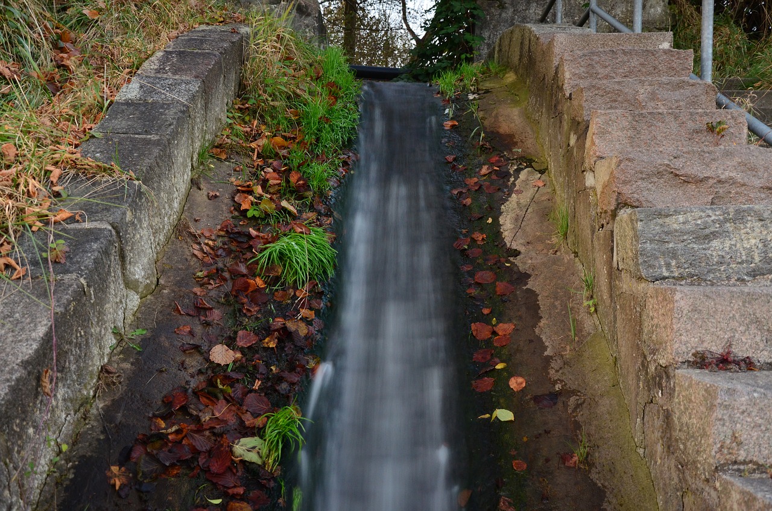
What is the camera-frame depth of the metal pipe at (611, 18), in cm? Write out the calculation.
Edge pixels: (590, 2), (626, 32)
Actual size across the line of sight: about 35.0 cm
Size in the image = sqrt((626 - 590)^2 + (32 - 2)^2) = 47 px
Focal length: about 570 px
Depth = focal length * actual size / size in the image = 570 * 35.0 / 47 = 424.5 cm
